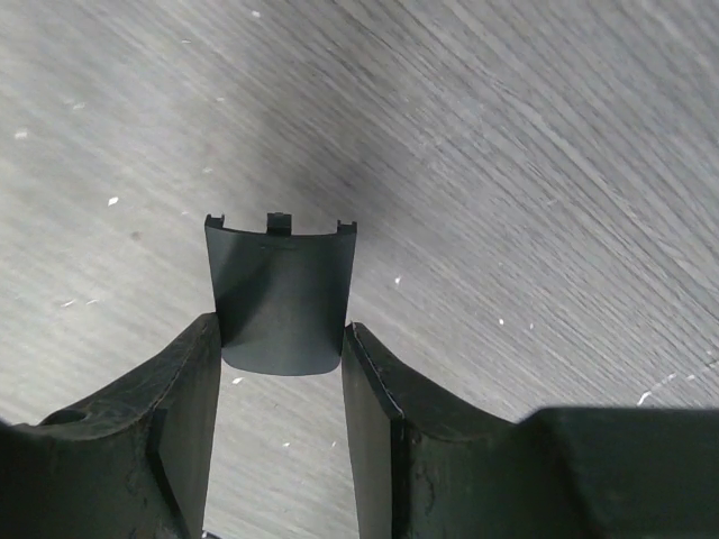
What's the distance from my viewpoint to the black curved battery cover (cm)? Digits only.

12.9

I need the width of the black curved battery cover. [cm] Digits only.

3.8

